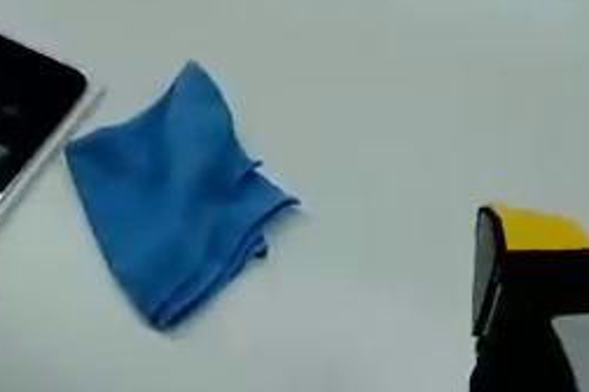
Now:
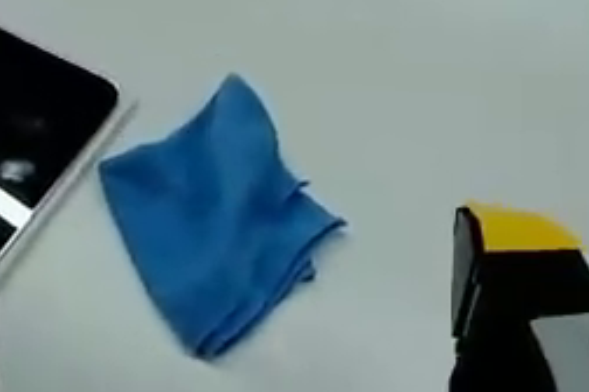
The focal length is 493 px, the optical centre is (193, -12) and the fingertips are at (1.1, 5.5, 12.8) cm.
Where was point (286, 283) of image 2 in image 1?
[239, 257]
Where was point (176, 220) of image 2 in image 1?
[136, 198]
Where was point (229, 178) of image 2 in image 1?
[184, 157]
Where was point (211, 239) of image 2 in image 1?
[167, 214]
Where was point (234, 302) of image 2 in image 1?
[187, 274]
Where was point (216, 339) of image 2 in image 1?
[168, 309]
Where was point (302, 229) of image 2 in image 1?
[255, 206]
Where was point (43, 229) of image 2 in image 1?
[13, 209]
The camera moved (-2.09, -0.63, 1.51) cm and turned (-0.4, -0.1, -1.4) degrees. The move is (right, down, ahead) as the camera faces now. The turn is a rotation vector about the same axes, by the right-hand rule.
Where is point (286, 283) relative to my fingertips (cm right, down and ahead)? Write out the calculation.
Match in image 1: (239, 257)
Lens distortion: too large to triangulate
Estimated depth: about 17.7 cm
Right of the camera: about 3.9 cm
Down from the camera: about 12.4 cm
From the fingertips = (right, down, depth) - fingertips = (3.9, 12.4, 17.7) - (1.1, 5.5, 12.8) = (2.8, 6.9, 4.9) cm
Between the fingers? no
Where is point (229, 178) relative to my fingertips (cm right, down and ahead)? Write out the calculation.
Match in image 1: (184, 157)
Lens distortion: small
Without the rotation = (184, 157) rotated by (0.4, 0.1, 1.4) degrees = (181, 153)
Parallax in x = 181 - 229 = -48 px
Pixels from centre = 181 - 193 = -12 px
Depth = (focal length * move right - pixels from centre * move ahead) / parallax = (493 * (-2.09) - (-12) * 1.51) / (-48) = (-1030.37 - (-18.12)) / (-48) = -1012.25 / (-48) = 21.1 cm
Right of the camera: about 1.6 cm
Down from the camera: about 8.6 cm
From the fingertips = (right, down, depth) - fingertips = (1.6, 8.6, 21.1) - (1.1, 5.5, 12.8) = (0.5, 3.1, 8.3) cm
Between the fingers? no
